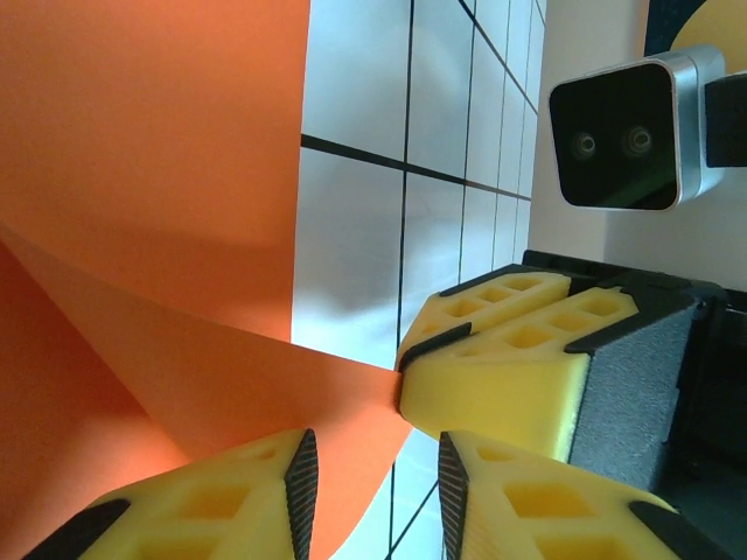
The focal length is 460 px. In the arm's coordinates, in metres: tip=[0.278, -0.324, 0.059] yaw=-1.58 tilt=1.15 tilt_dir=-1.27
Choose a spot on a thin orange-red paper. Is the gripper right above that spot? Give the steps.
Thin orange-red paper: pixel (152, 111)
Spot straight below the gripper: (296, 430)
Error right in the image ~ -0.008 m
Error up in the image ~ 0.069 m
Image right, in the arm's axes = (cos(yaw), sin(yaw)) = (cos(-1.58), sin(-1.58)) = (-0.009, -1.000)
Image up, in the arm's axes = (-sin(yaw), cos(yaw)) = (1.000, -0.009)
Move = error right * image right + error up * image up = -0.008 * (-0.009, -1.000) + 0.069 * (1.000, -0.009) = (0.069, 0.007) m
Goal = tip + move = (0.278, -0.324) + (0.069, 0.007) = (0.347, -0.317) m
Length of the move = sqrt(0.069**2 + 0.007**2) = 0.069 m
Lined up (within 0.02 m)? 0.069 >= 0.02, so no
